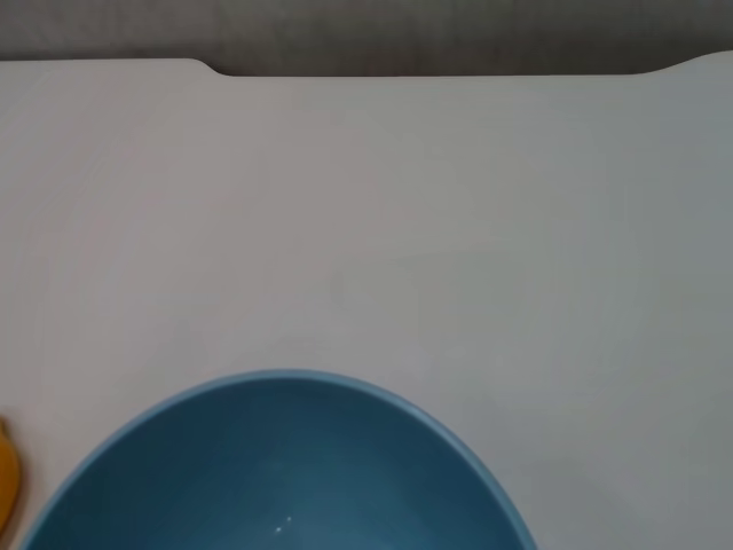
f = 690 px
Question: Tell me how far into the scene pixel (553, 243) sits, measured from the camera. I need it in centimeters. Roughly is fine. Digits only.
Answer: 37

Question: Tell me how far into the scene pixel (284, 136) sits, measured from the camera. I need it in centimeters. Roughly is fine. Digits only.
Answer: 49

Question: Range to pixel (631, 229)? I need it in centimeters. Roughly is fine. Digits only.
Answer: 36

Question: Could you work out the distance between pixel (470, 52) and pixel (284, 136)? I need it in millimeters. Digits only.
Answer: 148

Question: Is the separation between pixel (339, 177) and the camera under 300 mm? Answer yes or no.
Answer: no

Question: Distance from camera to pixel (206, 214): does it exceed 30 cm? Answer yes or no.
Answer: yes

